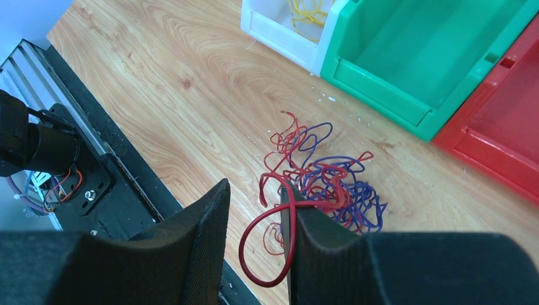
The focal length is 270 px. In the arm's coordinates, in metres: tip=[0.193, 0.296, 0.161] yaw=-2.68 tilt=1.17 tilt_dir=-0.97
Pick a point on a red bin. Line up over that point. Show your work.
Red bin: at (502, 127)
Where the gripper would land: (306, 207)
Gap right in the image ≈ 0.181 m
Gap up in the image ≈ 0.064 m
Image right, in the arm's axes = (cos(yaw), sin(yaw)) = (cos(-2.68), sin(-2.68)) = (-0.895, -0.445)
Image up, in the arm's axes = (-sin(yaw), cos(yaw)) = (0.445, -0.895)
Move = gap right × image right + gap up × image up = 0.181 × (-0.895, -0.445) + 0.064 × (0.445, -0.895) = (-0.134, -0.138) m
Target = tip + move = (0.193, 0.296) + (-0.134, -0.138) = (0.059, 0.158) m
Length of the move = √((-0.134)² + (-0.138)²) = 0.192 m
Lined up already (within 0.02 m)? 0.192 ≥ 0.02, so no
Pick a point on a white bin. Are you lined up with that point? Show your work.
White bin: at (286, 38)
Where the gripper would land: (306, 207)
Gap right in the image ≈ -0.005 m
Gap up in the image ≈ 0.174 m
Image right, in the arm's axes = (cos(yaw), sin(yaw)) = (cos(-2.68), sin(-2.68)) = (-0.895, -0.445)
Image up, in the arm's axes = (-sin(yaw), cos(yaw)) = (0.445, -0.895)
Move = gap right × image right + gap up × image up = -0.005 × (-0.895, -0.445) + 0.174 × (0.445, -0.895) = (0.082, -0.154) m
Target = tip + move = (0.193, 0.296) + (0.082, -0.154) = (0.275, 0.142) m
Length of the move = √(0.082² + (-0.154)²) = 0.174 m
Lined up (within 0.02 m)? 0.174 ≥ 0.02, so no
